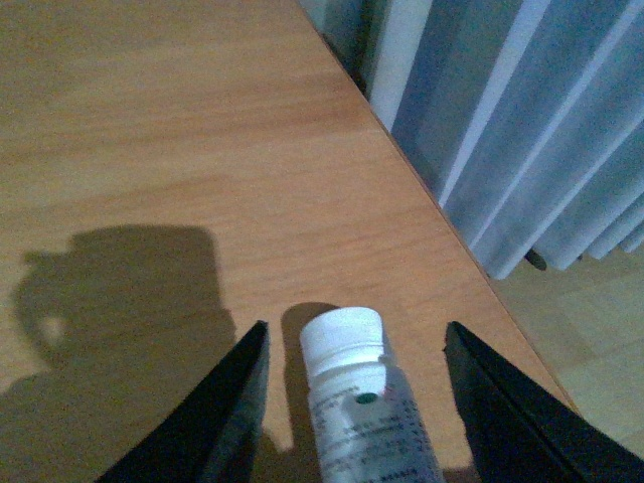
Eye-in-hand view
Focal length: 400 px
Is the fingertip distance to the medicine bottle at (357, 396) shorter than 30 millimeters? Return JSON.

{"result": true}

